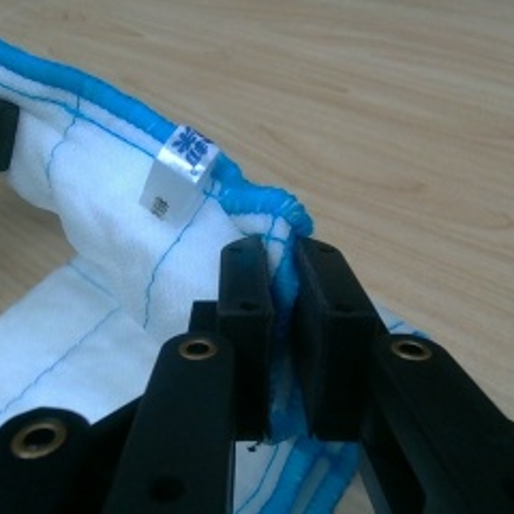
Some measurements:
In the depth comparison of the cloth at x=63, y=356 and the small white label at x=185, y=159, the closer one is the small white label.
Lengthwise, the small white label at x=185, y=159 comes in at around 0.02 metres.
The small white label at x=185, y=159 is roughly 0.01 metres across.
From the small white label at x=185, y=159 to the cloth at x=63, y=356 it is 0.11 metres.
